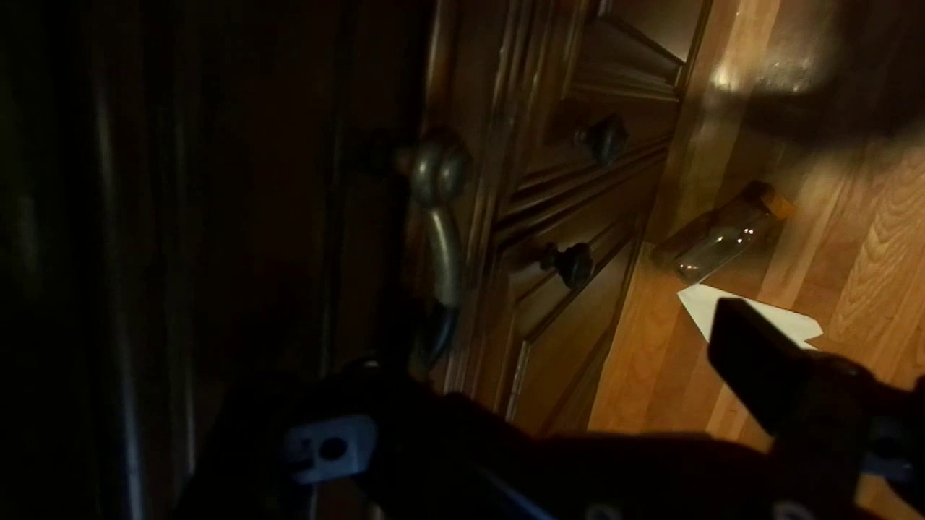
[INFO] the bottle at 708,243 span (mm): 194
[INFO] the bottle at 708,243 est. width (mm): 82
[INFO] depth to the bottle at 708,243 (mm): 844
[INFO] sensor-to-handle at 573,262 distance (mm): 318
